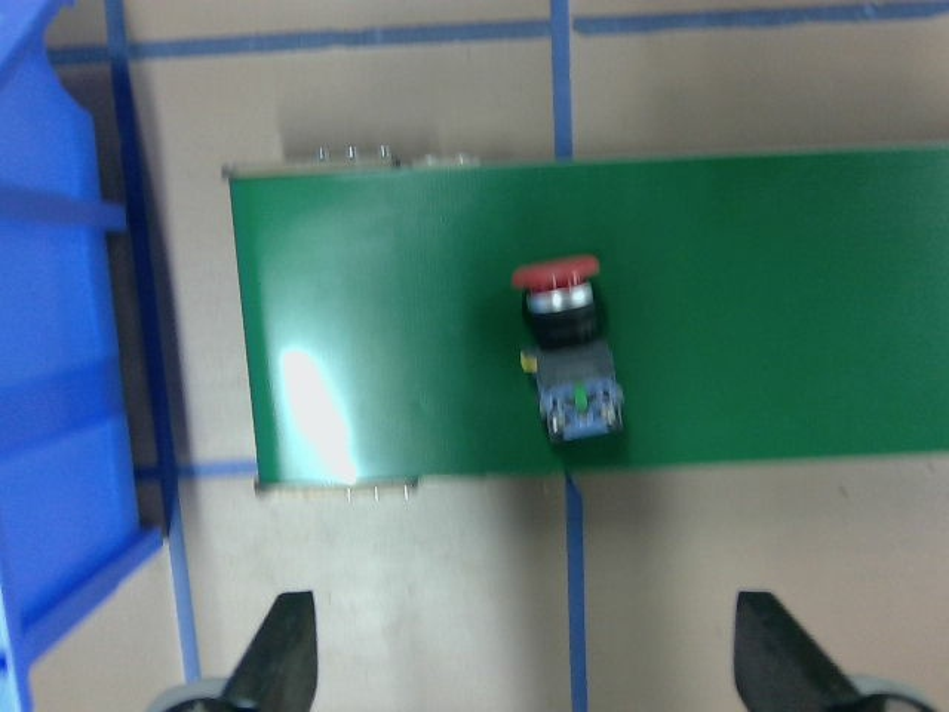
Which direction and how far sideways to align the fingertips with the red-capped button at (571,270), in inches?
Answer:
1.1in right.
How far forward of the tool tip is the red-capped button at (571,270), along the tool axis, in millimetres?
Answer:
167mm.
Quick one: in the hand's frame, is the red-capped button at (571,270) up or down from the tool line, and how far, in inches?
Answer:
3.1in up.
